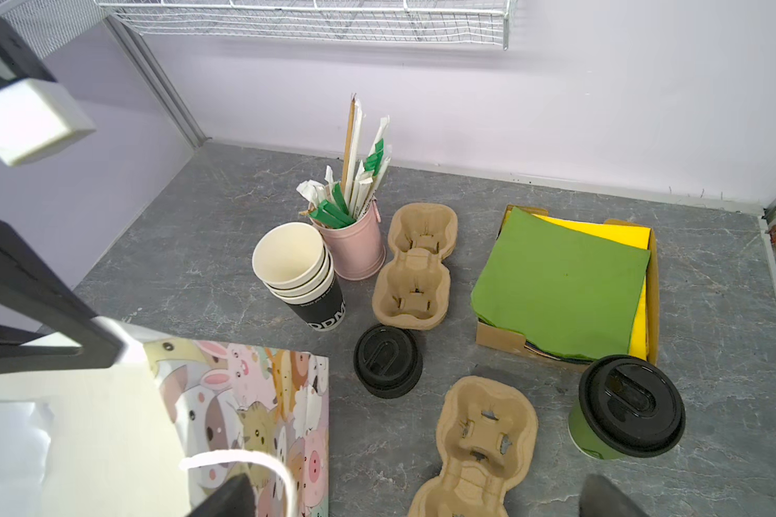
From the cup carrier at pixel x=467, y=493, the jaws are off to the left as seen in the photo.
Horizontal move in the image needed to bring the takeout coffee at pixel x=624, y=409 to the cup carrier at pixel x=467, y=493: left.
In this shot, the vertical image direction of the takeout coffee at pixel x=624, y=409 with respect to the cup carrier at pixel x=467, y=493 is up.
